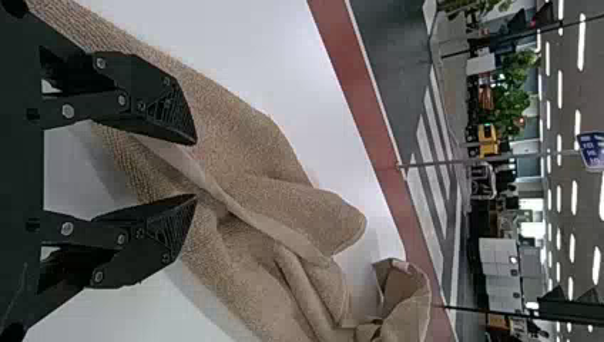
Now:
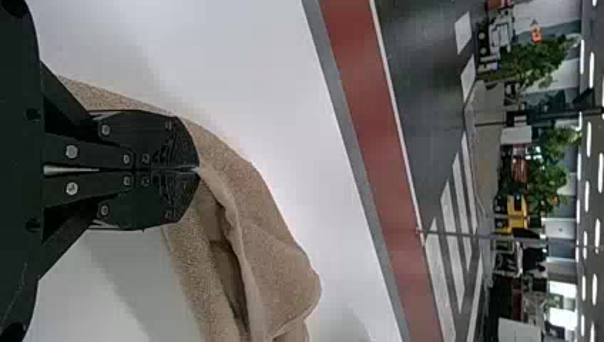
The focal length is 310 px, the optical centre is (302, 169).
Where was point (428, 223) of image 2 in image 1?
[407, 157]
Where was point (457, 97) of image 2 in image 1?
[422, 31]
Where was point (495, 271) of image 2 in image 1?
[472, 197]
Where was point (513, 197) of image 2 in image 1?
[482, 125]
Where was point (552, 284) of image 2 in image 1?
[522, 201]
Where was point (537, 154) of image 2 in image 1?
[502, 81]
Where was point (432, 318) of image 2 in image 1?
[421, 247]
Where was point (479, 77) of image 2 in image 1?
[440, 8]
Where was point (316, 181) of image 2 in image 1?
[293, 63]
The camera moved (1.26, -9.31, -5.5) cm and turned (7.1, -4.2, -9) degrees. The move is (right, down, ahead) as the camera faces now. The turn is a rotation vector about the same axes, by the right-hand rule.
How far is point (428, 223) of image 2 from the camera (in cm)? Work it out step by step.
In image 1: (407, 157)
Lens distortion: small
Without the rotation = (407, 157) rotated by (-7.1, 4.2, 9) degrees = (431, 215)
Disparity in y = 215 − 223 = -8 px, too small to triangulate
Estimated depth ≈ 372.6 cm
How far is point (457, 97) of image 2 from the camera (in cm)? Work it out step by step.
In image 1: (422, 31)
Lens distortion: small
Without the rotation = (422, 31) rotated by (-7.1, 4.2, 9) degrees = (460, 93)
Disparity in y = 93 − 97 = -4 px, too small to triangulate
Estimated depth ≈ 547.0 cm
